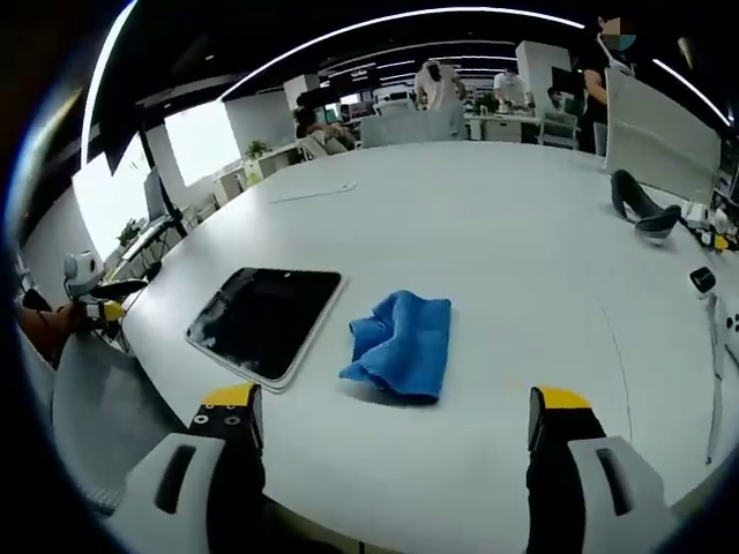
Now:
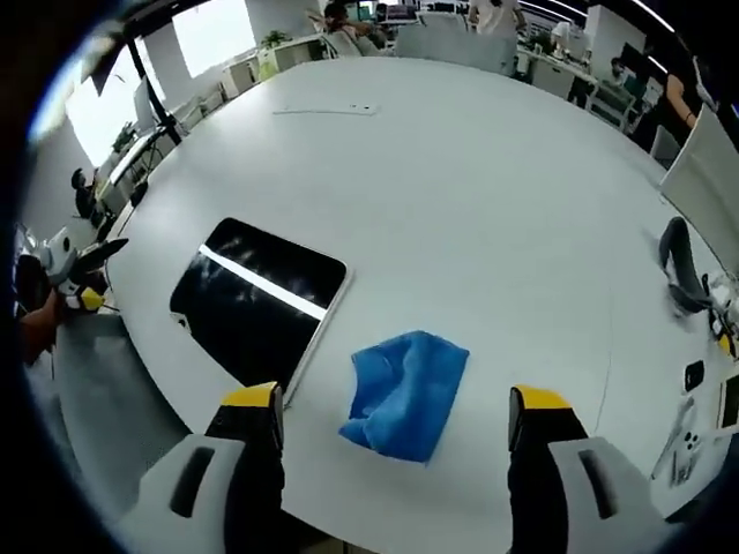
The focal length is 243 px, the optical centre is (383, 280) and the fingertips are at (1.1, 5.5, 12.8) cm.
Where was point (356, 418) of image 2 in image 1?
[356, 361]
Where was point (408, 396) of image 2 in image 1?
[400, 333]
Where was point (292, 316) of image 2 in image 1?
[295, 318]
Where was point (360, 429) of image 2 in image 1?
[360, 367]
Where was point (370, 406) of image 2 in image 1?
[368, 350]
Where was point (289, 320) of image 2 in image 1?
[292, 321]
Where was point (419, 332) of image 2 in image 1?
[403, 291]
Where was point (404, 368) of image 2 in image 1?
[394, 319]
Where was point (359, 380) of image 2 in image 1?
[357, 337]
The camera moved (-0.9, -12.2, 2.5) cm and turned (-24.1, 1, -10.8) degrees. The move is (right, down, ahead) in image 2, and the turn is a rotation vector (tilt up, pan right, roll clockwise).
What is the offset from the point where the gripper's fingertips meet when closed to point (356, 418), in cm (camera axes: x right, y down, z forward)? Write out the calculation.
Same point in image 1: (356, 361)
Lens distortion: too large to triangulate
Estimated depth ≈ 16.5 cm
Right of the camera ≈ -2.1 cm
Down from the camera ≈ 10.7 cm
From the fingertips = (right, down, depth) − fingertips = (-2.1, 10.7, 16.5) − (1.1, 5.5, 12.8) = (-3.2, 5.2, 3.7) cm
Would the fingertips close on that exact spot? no
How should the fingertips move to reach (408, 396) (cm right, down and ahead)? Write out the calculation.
Same point in image 1: (400, 333)
Lens distortion: small
With the camera's turn undone = (400, 333) rotated by (24.1, -1, 10.8) degrees = (395, 232)
Disparity in y = 232 − 396 = -164 px
Pixels from centre = 232 − 280 = -48 px
Depth = (focal length × move down − pixels from centre × move ahead) / disparity = (243 × (-12.2) − (-48) × 2.5) / (-164) = (-2964.6 − (-120)) / (-164) = -2844.6 / (-164) = 17.3 cm
Right of the camera ≈ 1.9 cm
Down from the camera ≈ 9.1 cm
From the fingertips = (right, down, depth) − fingertips = (1.9, 9.1, 17.3) − (1.1, 5.5, 12.8) = (0.8, 3.6, 4.5) cm
Would the fingertips close on that exact spot? no
